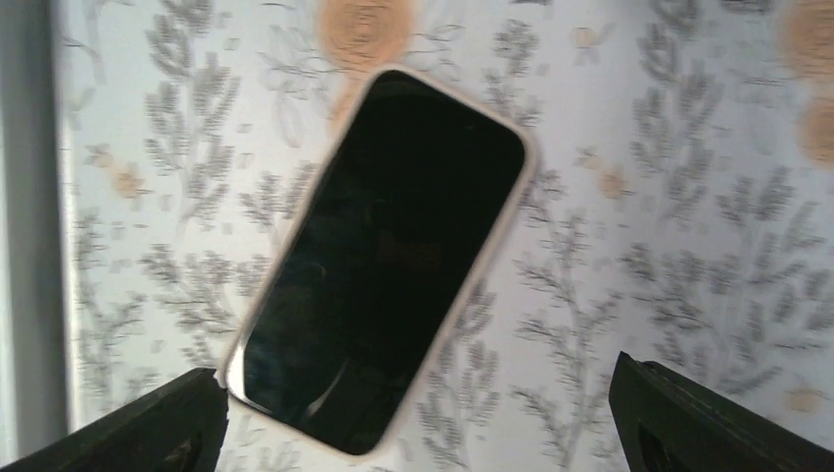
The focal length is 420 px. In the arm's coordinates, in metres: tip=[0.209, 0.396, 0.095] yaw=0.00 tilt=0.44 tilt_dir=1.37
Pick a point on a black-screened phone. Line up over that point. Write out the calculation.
Black-screened phone: pixel (384, 261)
Where the gripper would land: (411, 317)
Error right in the image: about -0.011 m
Error up in the image: about 0.024 m
Image right, in the arm's axes = (cos(yaw), sin(yaw)) = (cos(0.00), sin(0.00)) = (1.000, 0.000)
Image up, in the arm's axes = (-sin(yaw), cos(yaw)) = (0.000, 1.000)
Move = error right * image right + error up * image up = -0.011 * (1.000, 0.000) + 0.024 * (0.000, 1.000) = (-0.011, 0.024) m
New position = tip + move = (0.209, 0.396) + (-0.011, 0.024) = (0.198, 0.420) m
Distance to move = sqrt((-0.011)^2 + 0.024^2) = 0.026 m
Lined up before moving (within 0.02 m)? 0.026 >= 0.02, so no
